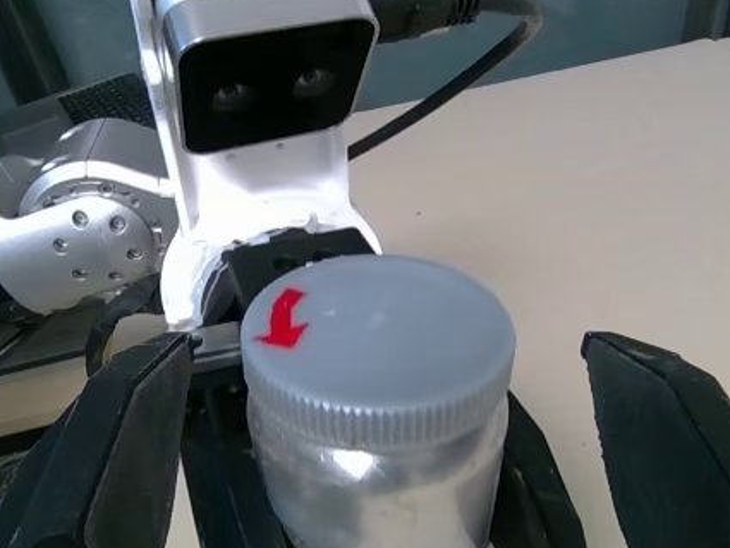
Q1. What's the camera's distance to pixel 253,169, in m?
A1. It's roughly 0.190 metres from the lens.

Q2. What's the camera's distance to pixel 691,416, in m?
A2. It's roughly 0.097 metres from the lens.

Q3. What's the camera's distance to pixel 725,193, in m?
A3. It's roughly 0.496 metres from the lens.

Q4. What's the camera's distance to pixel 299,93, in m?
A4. It's roughly 0.164 metres from the lens.

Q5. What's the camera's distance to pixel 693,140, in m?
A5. It's roughly 0.568 metres from the lens.

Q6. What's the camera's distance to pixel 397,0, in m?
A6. It's roughly 0.169 metres from the lens.

